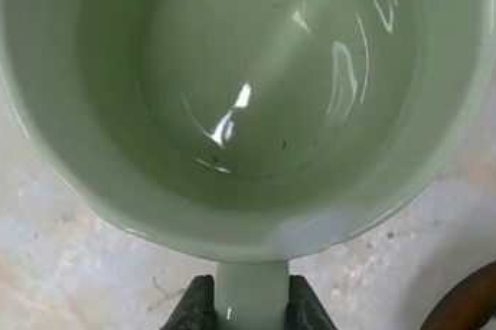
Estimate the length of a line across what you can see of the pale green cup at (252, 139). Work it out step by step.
Real size ≈ 7.4 cm
Endpoints: (32, 139), (460, 139)
Apparent size = 460 - 32 = 428 px
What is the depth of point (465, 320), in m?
0.23
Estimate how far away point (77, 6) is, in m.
0.12
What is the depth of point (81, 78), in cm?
12.5
